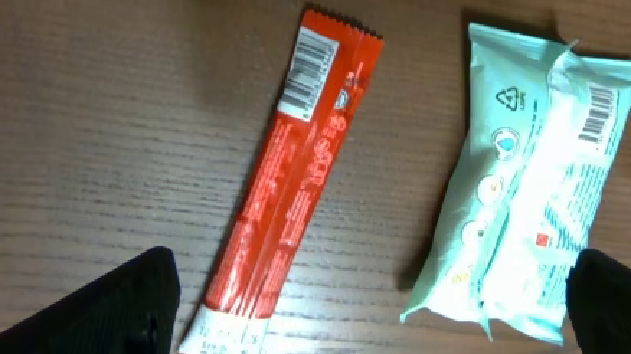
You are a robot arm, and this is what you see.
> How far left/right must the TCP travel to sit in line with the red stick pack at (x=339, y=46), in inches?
0.4 inches to the left.
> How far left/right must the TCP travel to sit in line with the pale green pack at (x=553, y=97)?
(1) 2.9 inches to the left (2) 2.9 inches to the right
2
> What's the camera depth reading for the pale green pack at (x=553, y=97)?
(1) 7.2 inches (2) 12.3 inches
1
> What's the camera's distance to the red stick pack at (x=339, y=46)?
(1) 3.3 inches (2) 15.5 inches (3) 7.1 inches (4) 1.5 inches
3
